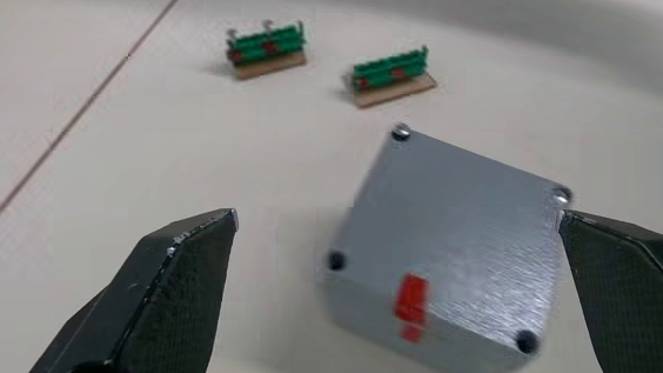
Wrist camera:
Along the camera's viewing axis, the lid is 14.5 cm out.
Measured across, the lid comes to 6.7 cm.
